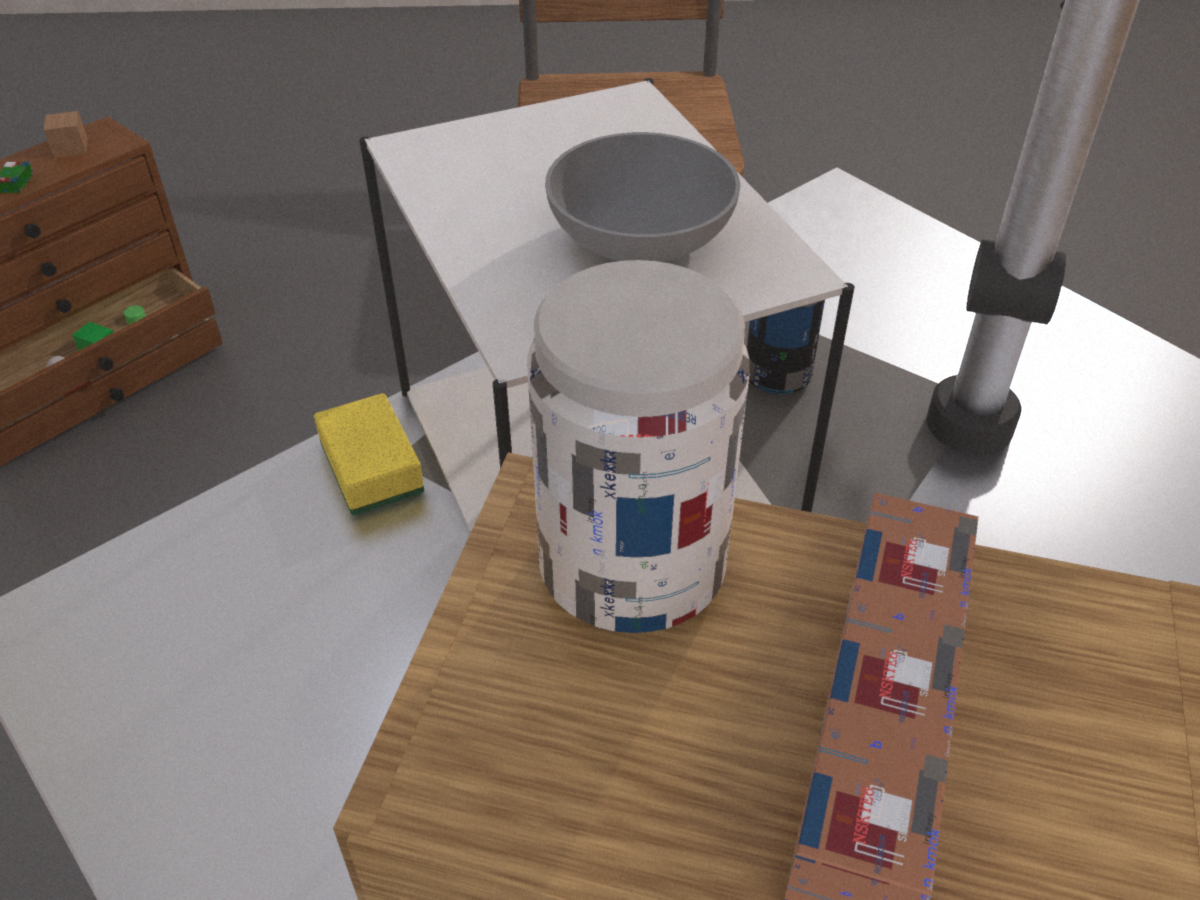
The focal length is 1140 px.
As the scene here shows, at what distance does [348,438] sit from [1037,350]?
64.6cm

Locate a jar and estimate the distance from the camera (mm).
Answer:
[636, 441], 410 mm

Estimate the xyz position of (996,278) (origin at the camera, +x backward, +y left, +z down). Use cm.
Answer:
(-87.0, -30.4, -13.1)

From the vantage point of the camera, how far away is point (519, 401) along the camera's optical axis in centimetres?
102.3

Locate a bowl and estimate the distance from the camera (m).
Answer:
[642, 195], 0.788 m

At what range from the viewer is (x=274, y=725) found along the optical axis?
2.605 ft

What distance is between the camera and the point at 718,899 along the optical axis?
0.414 meters

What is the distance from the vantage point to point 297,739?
2.579 ft

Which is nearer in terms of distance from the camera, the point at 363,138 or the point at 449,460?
the point at 363,138

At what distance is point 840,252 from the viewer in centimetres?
119.6

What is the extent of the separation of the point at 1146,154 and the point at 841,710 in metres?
3.138

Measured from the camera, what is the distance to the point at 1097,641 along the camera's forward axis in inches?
19.47

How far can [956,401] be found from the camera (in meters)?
0.974

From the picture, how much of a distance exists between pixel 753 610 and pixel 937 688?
0.098 metres

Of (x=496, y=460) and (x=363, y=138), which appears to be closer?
(x=363, y=138)

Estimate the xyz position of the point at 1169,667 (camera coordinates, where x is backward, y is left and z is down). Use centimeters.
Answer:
(-48.5, -24.3, 9.3)

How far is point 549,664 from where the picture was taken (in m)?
0.487

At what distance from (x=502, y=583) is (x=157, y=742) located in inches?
15.70

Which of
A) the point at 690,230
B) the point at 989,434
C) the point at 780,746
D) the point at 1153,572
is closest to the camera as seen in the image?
the point at 780,746
